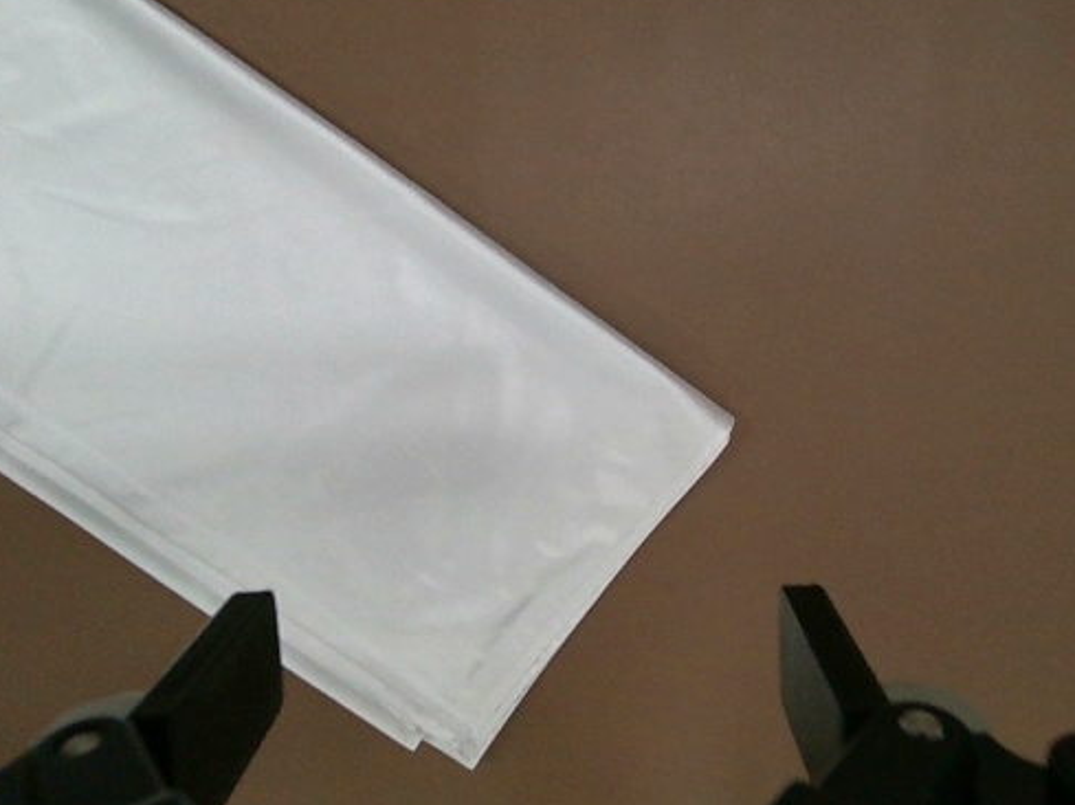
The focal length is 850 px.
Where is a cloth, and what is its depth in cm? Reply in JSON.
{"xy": [207, 350], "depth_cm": 64.7}
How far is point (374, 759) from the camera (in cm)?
67.1
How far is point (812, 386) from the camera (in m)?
0.64
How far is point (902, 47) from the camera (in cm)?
61.7
